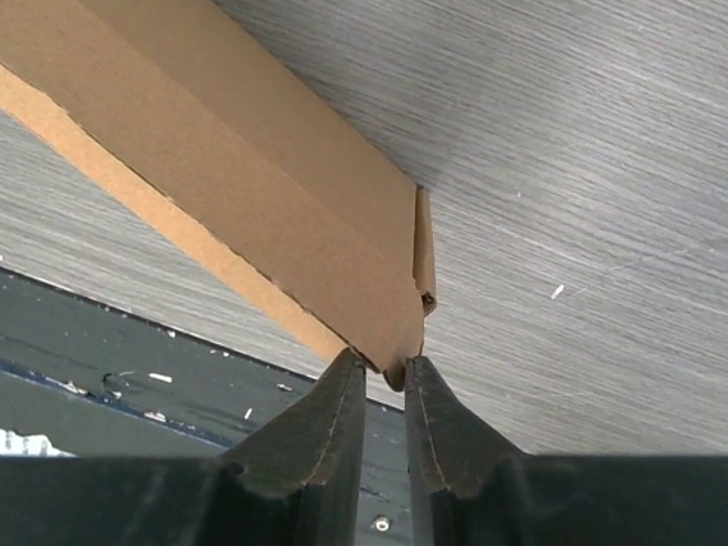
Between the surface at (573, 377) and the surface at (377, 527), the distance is 6 in.
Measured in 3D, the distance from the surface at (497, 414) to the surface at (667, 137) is 6 in.
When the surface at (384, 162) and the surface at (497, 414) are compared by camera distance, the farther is the surface at (497, 414).
